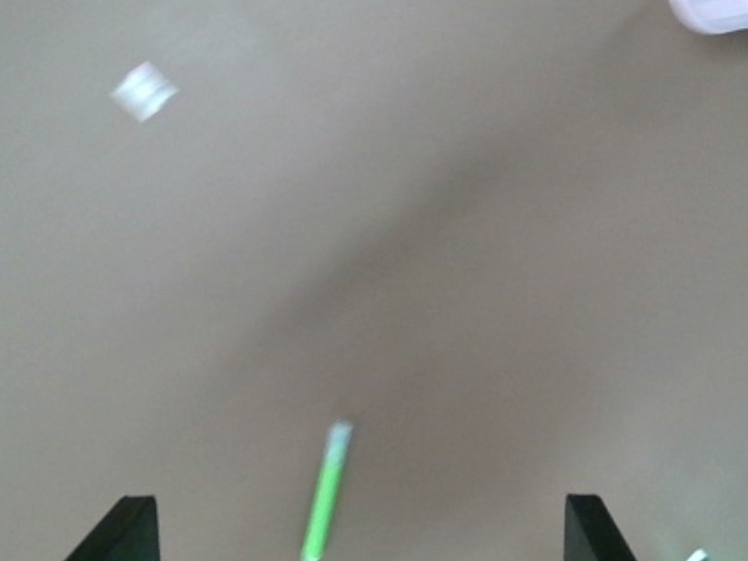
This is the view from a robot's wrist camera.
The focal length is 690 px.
Query: Test item: indicate whether the green pen is located left or right of the gripper.
Result: Left.
Query: Along the line the hand is pointing, how far ahead of the fingertips does the green pen lie?
Result: 406 millimetres.
